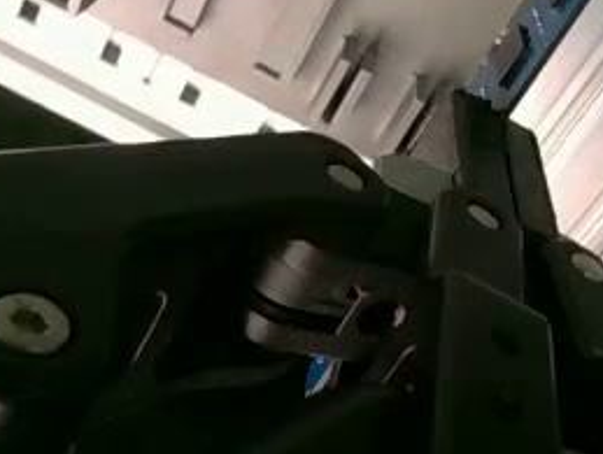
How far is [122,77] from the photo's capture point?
17.50 inches

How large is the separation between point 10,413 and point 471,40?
35.7 centimetres

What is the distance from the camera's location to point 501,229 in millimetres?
124

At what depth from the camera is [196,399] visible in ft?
0.340

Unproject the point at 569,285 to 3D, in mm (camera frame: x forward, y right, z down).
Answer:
(123, 37, 8)

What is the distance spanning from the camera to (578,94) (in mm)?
412

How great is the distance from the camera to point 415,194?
13.2 cm

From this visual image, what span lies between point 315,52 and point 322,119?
0.031 metres

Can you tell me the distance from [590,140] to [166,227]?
1.189 feet

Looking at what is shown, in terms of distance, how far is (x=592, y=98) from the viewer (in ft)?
1.352

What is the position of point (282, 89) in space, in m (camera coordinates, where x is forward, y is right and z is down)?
(0.425, -0.007, -0.063)

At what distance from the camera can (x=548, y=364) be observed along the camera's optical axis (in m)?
0.096

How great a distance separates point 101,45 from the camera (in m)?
0.437

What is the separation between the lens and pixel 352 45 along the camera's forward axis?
1.334ft

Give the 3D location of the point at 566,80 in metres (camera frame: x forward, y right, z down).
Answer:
(0.409, 0.121, -0.067)

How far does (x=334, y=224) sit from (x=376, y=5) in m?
0.305
